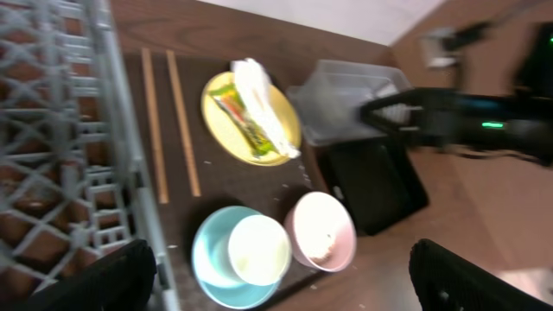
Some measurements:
Estimate the distance from the camera to the grey dish rack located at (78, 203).
11.8in
Estimate the distance from the camera to the light blue bowl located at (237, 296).
13.5in
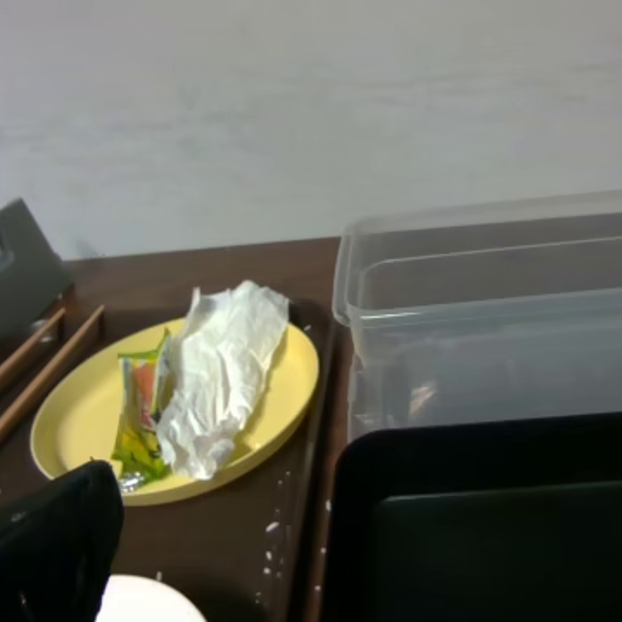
Estimate the distance from the camera to the white napkin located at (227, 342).
15.5in
Estimate the distance from the camera to the plate located at (73, 434).
14.3in
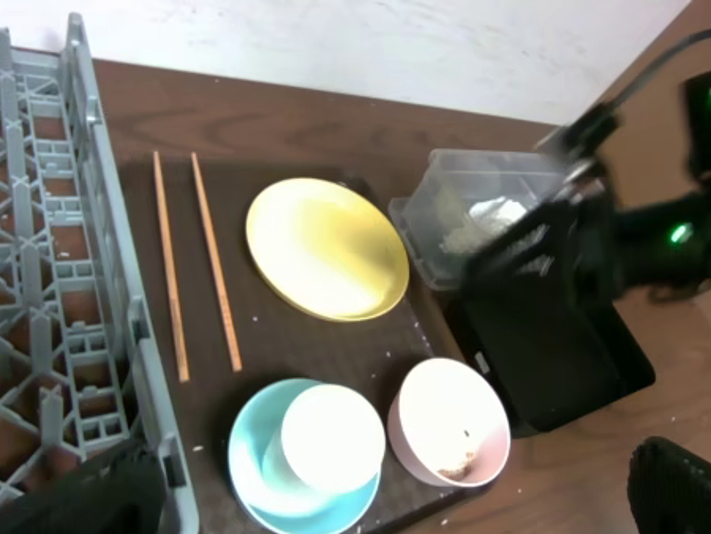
Estimate the distance from the camera to the grey dish rack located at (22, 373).
14.0in
Estimate the distance from the camera to the white cup located at (324, 455).
13.6in
